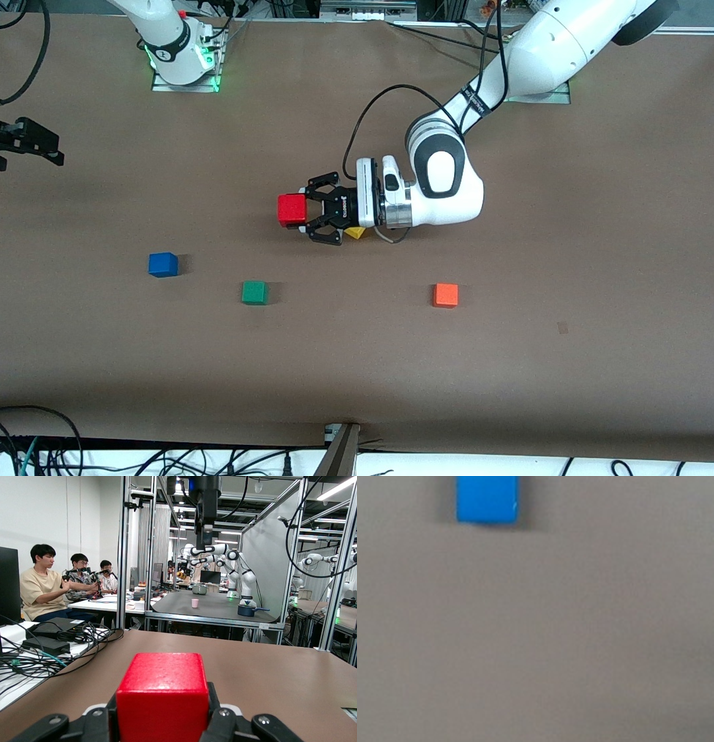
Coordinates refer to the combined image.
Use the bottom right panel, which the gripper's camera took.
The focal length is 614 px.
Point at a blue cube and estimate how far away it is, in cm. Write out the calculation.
Position in the image: (487, 492)
Opposite edges: (456, 494), (520, 494)
Apparent size = 520 - 456 = 64 px
True size ~ 5.4 cm
Depth = focal length * true size / apparent size = 614 * 5.4 / 64 = 51.8 cm
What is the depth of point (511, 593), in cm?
57.2
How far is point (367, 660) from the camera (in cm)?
58.8
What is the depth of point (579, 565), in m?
0.565
